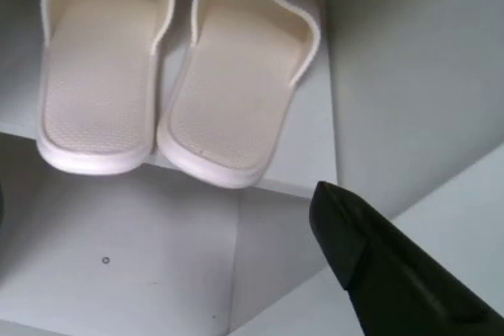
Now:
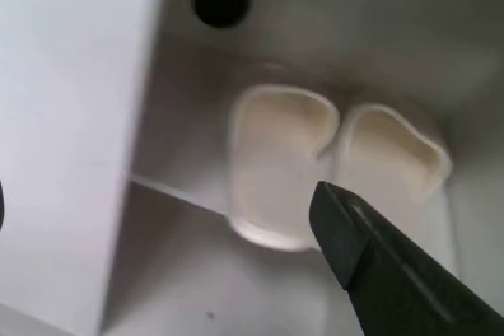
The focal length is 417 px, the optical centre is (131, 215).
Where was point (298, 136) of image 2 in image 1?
[132, 23]
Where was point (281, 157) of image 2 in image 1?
[114, 54]
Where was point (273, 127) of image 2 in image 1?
[97, 16]
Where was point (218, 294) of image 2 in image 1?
[111, 236]
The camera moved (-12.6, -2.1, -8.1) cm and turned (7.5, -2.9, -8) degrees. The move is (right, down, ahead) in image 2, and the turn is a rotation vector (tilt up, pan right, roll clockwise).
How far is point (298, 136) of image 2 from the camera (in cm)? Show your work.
In image 1: (132, 23)
Lens distortion: small
Corrected for the turn = (132, 23) rotated by (-7.5, 2.9, 8) degrees = (174, 88)
Disparity in x = 174 - 298 = -124 px
Pixels from centre = 174 - 131 = 43 px
Depth = (focal length × move right - pixels from centre × move ahead) / disparity = (417 × (-12.6) - 43 × (-8.1)) / (-124) = (-5254.2 - (-348.3)) / (-124) = -4905.9 / (-124) = 39.6 cm
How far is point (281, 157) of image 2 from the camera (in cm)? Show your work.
In image 1: (114, 54)
Lens distortion: small
Corrected for the turn = (114, 54) rotated by (-7.5, 2.9, 8) degrees = (153, 115)
Disparity in x = 153 - 281 = -128 px
Pixels from centre = 153 - 131 = 22 px
Depth = (focal length × move right - pixels from centre × move ahead) / disparity = (417 × (-12.6) - 22 × (-8.1)) / (-128) = (-5254.2 - (-178.2)) / (-128) = -5076 / (-128) = 39.7 cm
